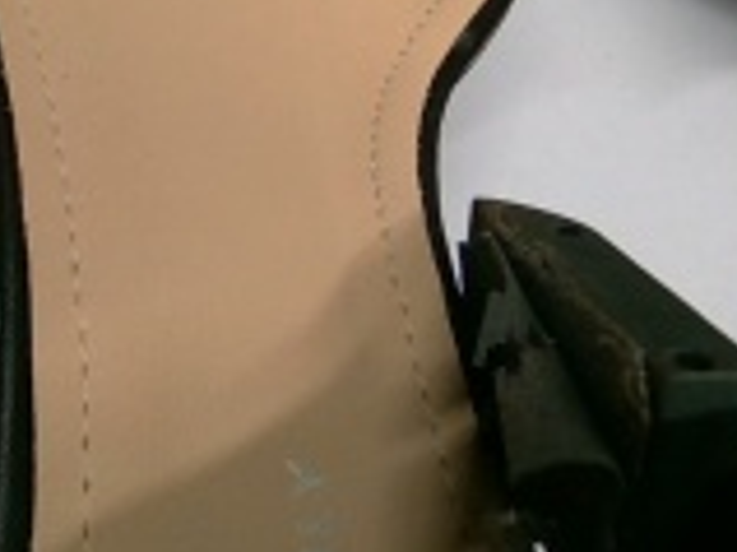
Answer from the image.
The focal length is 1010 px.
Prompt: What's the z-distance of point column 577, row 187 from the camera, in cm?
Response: 20.3 centimetres

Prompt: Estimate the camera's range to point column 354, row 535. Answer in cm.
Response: 8.2 centimetres

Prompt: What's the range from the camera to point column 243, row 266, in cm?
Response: 8.9 centimetres

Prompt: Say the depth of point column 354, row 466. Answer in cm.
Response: 8.5 centimetres

